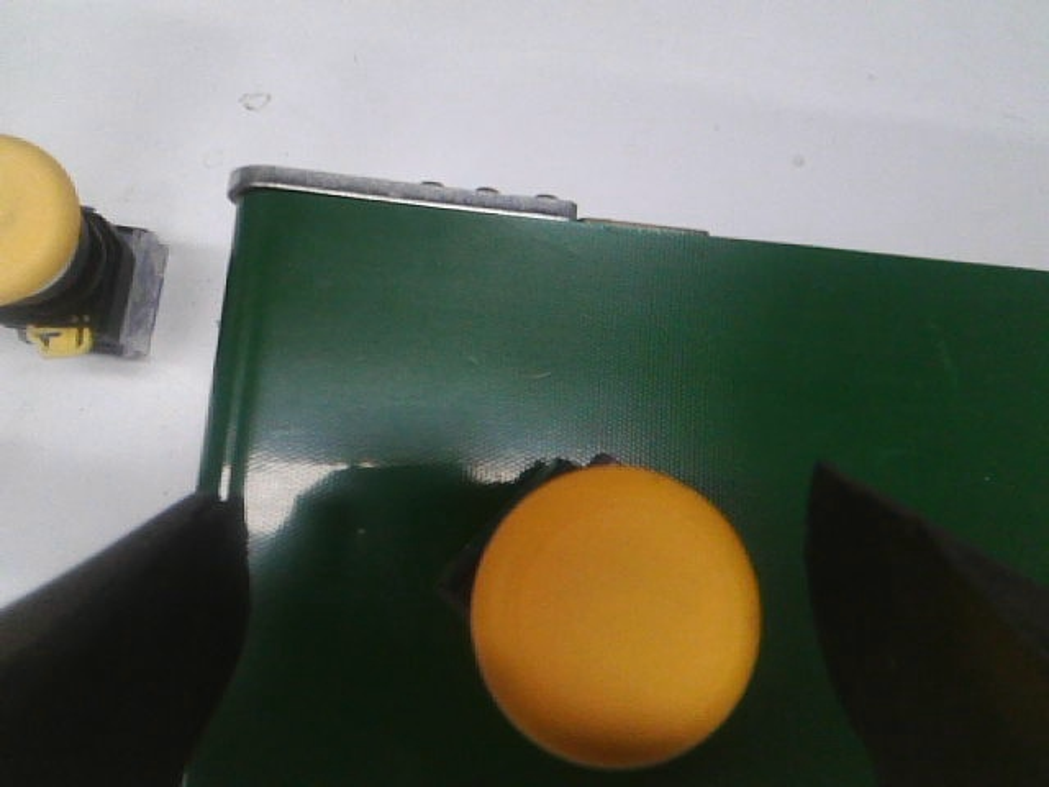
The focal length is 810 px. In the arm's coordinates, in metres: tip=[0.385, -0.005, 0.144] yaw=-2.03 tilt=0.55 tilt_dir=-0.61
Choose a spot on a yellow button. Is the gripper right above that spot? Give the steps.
Yellow button: pixel (617, 607)
Going straight down, the gripper lands at: (523, 590)
Gap right in the image ≈ 0.009 m
Gap up in the image ≈ 0.000 m
Image right, in the arm's axes = (cos(yaw), sin(yaw)) = (cos(-2.03), sin(-2.03)) = (-0.443, -0.896)
Image up, in the arm's axes = (-sin(yaw), cos(yaw)) = (0.896, -0.443)
Move = gap right · image right + gap up · image up = 0.009 · (-0.443, -0.896) + 0.000 · (0.896, -0.443) = (-0.004, -0.008) m
New position = tip + move = (0.385, -0.005) + (-0.004, -0.008) = (0.381, -0.013) m
Distance to move = √((-0.004)² + (-0.008)²) = 0.009 m
Lined up (within 0.02 m)? 0.009 < 0.02, so yes
